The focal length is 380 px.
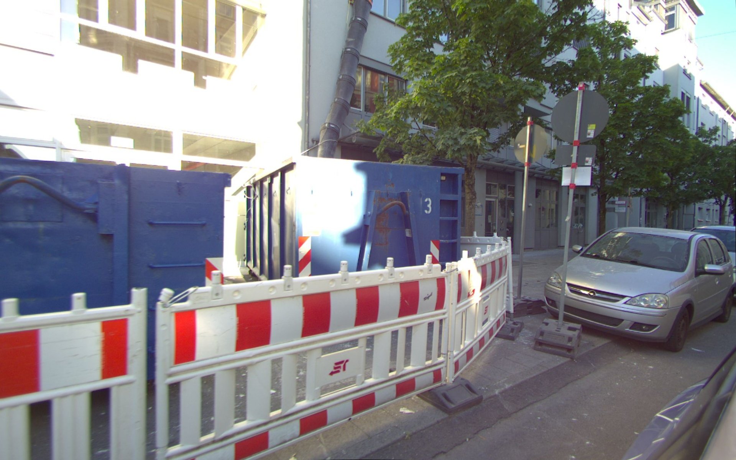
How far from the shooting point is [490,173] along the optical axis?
52.6 ft

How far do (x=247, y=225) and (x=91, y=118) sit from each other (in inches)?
156

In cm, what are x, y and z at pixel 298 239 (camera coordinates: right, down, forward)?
(-75, 15, 440)

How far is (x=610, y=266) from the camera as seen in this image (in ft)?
16.8

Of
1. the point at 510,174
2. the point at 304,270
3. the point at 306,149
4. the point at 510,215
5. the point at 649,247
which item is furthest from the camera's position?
the point at 510,215

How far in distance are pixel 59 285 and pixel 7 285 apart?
266 mm

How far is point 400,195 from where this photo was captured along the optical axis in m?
4.93

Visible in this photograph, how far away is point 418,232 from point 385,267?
0.60 meters

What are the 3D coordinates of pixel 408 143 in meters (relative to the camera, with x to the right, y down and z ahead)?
(1.05, -1.80, 8.69)

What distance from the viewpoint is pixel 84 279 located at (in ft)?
8.68

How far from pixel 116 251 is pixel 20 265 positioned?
1.89 ft

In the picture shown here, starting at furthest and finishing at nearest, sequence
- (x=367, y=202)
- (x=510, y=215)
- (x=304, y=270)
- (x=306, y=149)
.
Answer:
(x=510, y=215)
(x=306, y=149)
(x=367, y=202)
(x=304, y=270)

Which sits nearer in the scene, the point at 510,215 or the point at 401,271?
the point at 401,271

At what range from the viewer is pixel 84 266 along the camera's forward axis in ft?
8.68

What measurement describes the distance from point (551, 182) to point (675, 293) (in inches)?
636

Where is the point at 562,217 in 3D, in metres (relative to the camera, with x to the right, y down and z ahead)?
(10.41, -0.42, 19.92)

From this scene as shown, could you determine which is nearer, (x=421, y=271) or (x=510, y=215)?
(x=421, y=271)

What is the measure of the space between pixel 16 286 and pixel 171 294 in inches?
178

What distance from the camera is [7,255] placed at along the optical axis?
2.44 metres

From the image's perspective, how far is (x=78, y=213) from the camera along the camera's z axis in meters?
2.61

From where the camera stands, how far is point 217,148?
12.3 metres

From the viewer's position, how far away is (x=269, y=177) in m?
6.12

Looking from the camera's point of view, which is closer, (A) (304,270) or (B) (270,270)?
(A) (304,270)
